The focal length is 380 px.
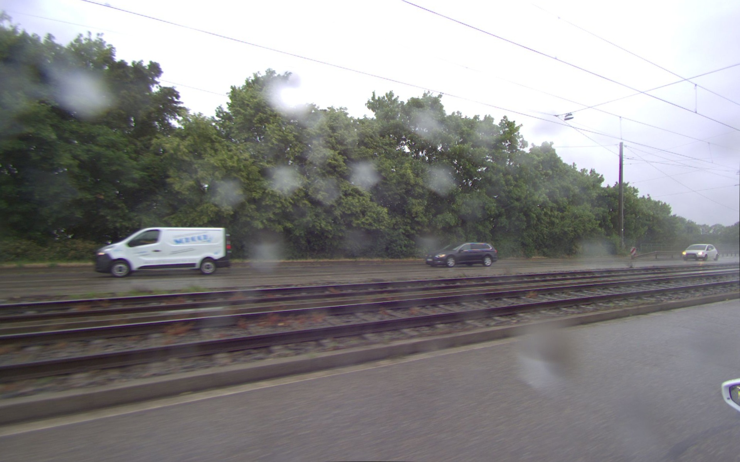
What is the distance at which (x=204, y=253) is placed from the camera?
15855 millimetres

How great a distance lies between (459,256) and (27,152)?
863 inches

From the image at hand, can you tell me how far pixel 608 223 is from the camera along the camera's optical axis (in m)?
41.7

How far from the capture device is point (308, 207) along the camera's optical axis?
24.9 metres

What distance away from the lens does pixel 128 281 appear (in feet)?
34.2

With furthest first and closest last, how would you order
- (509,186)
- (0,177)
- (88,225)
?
(509,186)
(88,225)
(0,177)

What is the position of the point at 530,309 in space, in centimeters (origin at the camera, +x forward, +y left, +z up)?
(710, -295, -136)

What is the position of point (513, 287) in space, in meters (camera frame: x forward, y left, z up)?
(9.65, -3.59, -1.30)

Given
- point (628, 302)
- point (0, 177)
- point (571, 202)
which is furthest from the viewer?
point (571, 202)

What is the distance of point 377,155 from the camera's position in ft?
101

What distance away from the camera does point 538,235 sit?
35.5 metres

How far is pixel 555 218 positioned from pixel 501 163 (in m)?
8.66

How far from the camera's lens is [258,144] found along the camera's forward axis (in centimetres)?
2453

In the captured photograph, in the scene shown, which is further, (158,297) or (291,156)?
(291,156)

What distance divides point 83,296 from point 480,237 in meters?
27.8

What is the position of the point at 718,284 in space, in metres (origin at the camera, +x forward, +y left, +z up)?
(11.02, -10.03, -1.41)

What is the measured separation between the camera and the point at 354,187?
28624 mm

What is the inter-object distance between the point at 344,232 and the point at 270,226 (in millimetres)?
5070

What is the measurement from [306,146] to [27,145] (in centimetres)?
1453

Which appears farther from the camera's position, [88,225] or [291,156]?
[291,156]

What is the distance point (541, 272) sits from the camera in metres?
14.8

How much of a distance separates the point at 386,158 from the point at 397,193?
8.63 ft
